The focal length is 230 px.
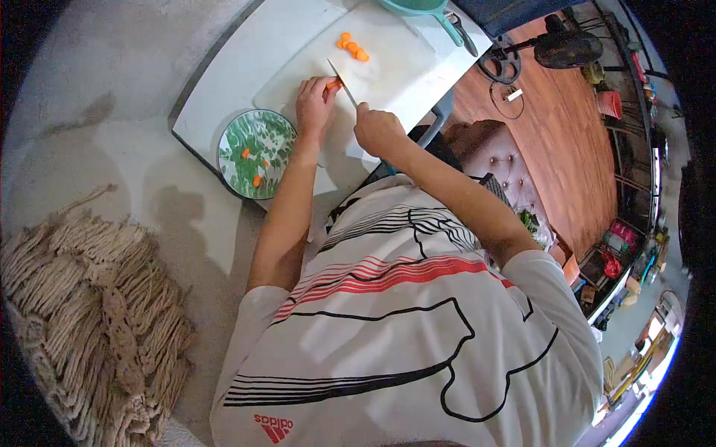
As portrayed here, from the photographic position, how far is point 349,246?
285 mm

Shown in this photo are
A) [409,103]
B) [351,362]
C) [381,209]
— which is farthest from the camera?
[409,103]

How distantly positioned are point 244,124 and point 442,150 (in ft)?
3.198

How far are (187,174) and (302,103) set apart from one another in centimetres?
33.0

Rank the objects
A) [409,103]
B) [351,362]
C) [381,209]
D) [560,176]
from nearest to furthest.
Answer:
[351,362] < [381,209] < [409,103] < [560,176]

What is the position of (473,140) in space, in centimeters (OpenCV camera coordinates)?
(63.4, -39.5, 96.9)

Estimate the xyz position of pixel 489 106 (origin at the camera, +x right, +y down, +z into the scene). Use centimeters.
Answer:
(97.2, -77.1, 119.2)

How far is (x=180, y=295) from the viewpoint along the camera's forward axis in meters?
0.249

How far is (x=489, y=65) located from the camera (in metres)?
1.053

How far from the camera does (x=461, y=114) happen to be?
1.259 meters

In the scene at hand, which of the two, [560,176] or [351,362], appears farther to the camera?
[560,176]

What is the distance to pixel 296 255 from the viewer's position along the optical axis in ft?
1.201

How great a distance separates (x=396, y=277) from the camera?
22.0 centimetres

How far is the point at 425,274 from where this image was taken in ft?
0.703

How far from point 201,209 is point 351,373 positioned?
45.3 cm

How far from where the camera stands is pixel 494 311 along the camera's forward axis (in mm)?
159

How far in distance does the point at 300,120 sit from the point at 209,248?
315 mm

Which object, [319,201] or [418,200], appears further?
[319,201]

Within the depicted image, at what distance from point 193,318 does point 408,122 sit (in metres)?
0.575

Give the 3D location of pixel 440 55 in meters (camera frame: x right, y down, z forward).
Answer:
(0.233, -0.409, 0.424)

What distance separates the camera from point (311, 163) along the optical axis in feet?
1.389

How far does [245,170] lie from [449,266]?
1.656 feet
